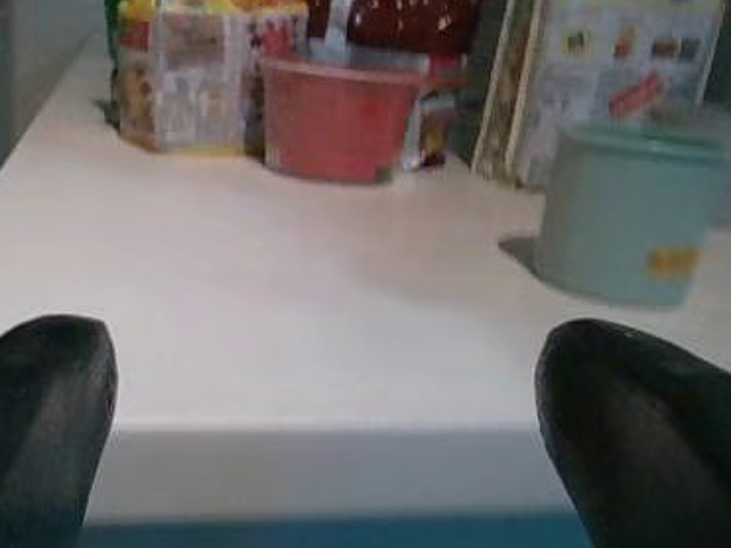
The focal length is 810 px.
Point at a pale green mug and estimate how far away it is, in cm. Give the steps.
Position in the image: (629, 213)
Endpoints: (547, 193), (708, 230)
Apparent size = √((708 − 547)² + (230 − 193)²) = 165 px
True size ≈ 7.6 cm
Distance from the camera = focal length × true size / apparent size = 810 × 7.6 / 165 = 37.3 cm
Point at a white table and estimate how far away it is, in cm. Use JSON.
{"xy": [282, 334], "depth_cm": 32.0}
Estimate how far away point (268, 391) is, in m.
0.27
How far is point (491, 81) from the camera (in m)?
0.72
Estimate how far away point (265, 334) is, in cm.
31.8
